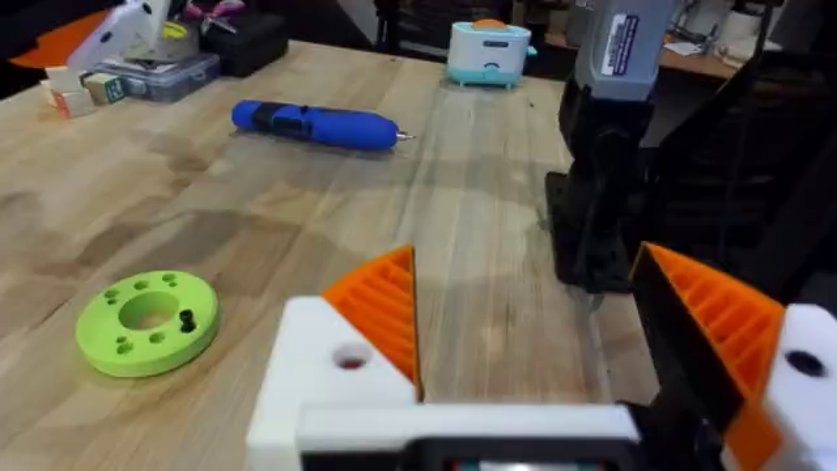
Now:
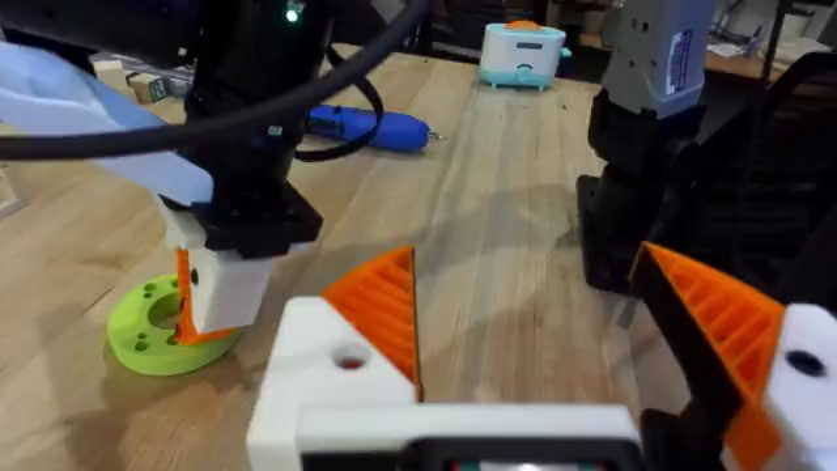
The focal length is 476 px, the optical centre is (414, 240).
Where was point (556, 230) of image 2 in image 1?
[525, 226]
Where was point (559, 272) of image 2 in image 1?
[529, 268]
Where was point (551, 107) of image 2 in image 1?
[519, 105]
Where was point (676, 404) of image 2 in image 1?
[646, 396]
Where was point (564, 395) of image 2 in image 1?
[538, 390]
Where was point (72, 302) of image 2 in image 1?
[26, 314]
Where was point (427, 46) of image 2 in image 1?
[394, 45]
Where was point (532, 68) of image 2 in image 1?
[499, 67]
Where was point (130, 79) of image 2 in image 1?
[84, 79]
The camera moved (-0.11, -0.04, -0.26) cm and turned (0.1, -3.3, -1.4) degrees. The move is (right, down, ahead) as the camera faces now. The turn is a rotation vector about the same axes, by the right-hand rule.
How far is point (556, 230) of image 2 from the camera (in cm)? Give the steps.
Same point in image 1: (525, 226)
Lens distortion: small
With the camera's turn undone = (525, 226) rotated by (-0.1, 3.3, 1.4) degrees = (555, 230)
Disparity in x = 555 - 556 = -1 px, too small to triangulate
Estimated depth ≈ 49.7 cm
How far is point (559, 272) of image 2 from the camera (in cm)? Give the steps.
Same point in image 1: (529, 268)
Lens distortion: small
With the camera's turn undone = (529, 268) rotated by (-0.1, 3.3, 1.4) degrees = (558, 272)
Disparity in x = 558 - 559 = -1 px, too small to triangulate
Estimated depth ≈ 44.3 cm
